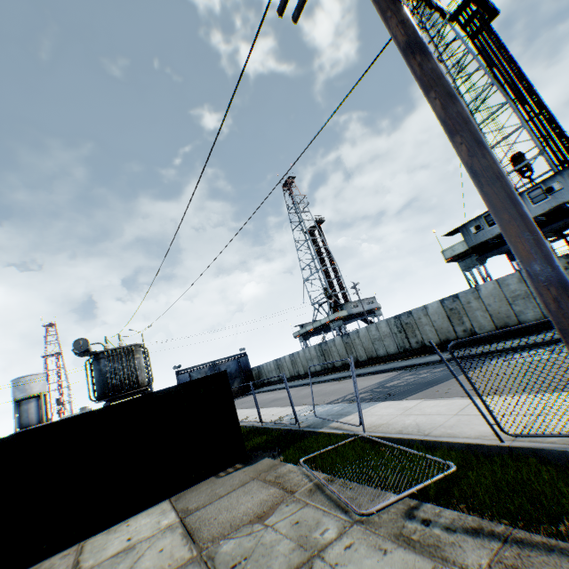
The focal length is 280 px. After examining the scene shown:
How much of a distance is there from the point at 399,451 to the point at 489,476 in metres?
2.32

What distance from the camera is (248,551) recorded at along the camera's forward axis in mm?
4562

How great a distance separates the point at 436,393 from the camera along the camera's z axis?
10875 millimetres

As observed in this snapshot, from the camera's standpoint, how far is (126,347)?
17.6 metres

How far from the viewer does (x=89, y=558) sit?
240 inches

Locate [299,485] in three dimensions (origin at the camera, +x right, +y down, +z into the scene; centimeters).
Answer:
(33, 447, 632)

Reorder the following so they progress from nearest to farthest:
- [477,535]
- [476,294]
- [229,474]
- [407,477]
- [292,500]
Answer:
[477,535] < [407,477] < [292,500] < [229,474] < [476,294]

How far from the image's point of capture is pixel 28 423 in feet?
138

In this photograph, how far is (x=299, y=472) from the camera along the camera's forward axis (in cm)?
705

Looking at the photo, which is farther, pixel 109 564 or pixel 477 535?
pixel 109 564

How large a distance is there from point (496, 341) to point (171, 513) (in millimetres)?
18039

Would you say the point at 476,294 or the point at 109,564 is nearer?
the point at 109,564

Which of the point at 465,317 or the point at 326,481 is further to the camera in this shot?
the point at 465,317

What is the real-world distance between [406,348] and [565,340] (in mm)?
22173

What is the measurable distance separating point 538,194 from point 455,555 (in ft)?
70.4

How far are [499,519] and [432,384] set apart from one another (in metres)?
9.74

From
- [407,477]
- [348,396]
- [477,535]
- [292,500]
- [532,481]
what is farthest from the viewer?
[348,396]

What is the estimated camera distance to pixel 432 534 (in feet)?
12.1

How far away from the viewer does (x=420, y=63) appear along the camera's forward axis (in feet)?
8.63

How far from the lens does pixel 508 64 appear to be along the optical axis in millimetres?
21781

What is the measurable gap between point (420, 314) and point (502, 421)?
51.6 feet

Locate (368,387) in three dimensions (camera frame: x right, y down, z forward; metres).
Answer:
(4.95, 6.05, 16.77)

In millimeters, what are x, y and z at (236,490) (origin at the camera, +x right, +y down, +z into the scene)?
(-1230, 5225, 7223)
